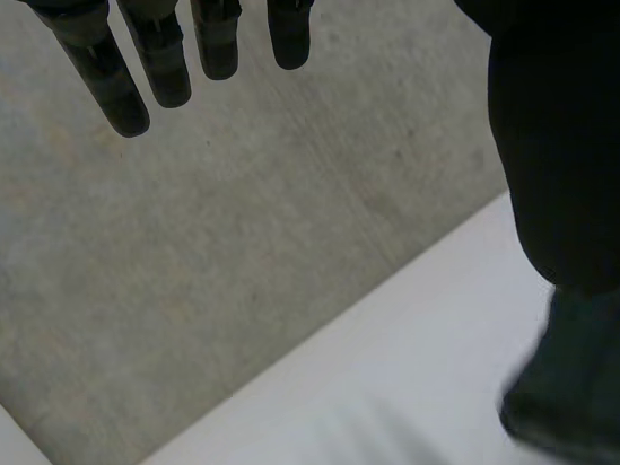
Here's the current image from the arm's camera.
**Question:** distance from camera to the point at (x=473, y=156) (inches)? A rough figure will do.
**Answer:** About 28 in.

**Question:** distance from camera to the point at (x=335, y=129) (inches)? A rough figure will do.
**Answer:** About 26 in.

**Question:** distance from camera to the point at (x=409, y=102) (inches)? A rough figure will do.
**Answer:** About 27 in.

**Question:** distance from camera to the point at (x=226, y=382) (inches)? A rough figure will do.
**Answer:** About 26 in.

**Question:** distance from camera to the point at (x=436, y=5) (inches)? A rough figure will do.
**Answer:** About 27 in.

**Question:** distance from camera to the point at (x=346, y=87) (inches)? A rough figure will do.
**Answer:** About 26 in.

